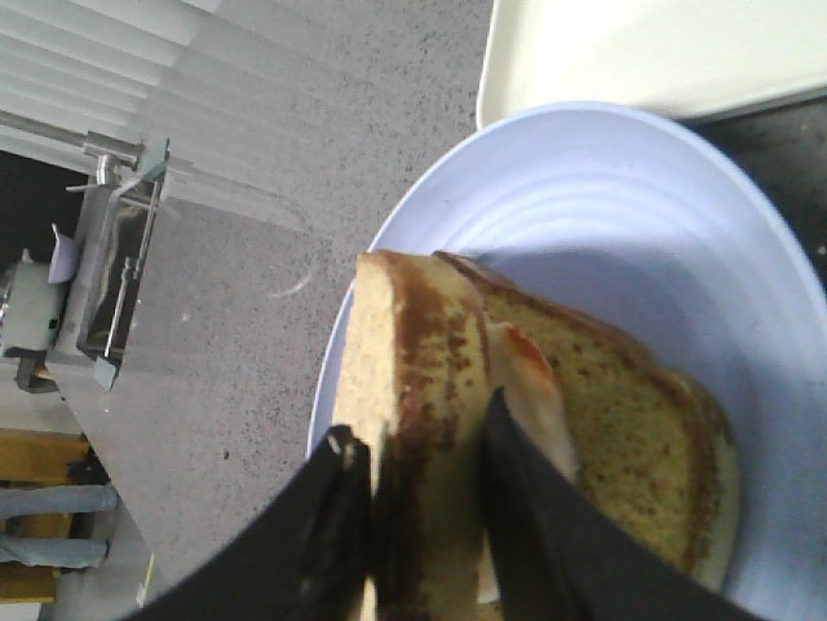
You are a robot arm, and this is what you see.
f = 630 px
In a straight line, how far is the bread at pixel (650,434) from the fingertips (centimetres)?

Close to 6.7 cm.

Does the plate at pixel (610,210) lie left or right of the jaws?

Right!

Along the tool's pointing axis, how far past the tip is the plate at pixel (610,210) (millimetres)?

That'd be 100 mm.

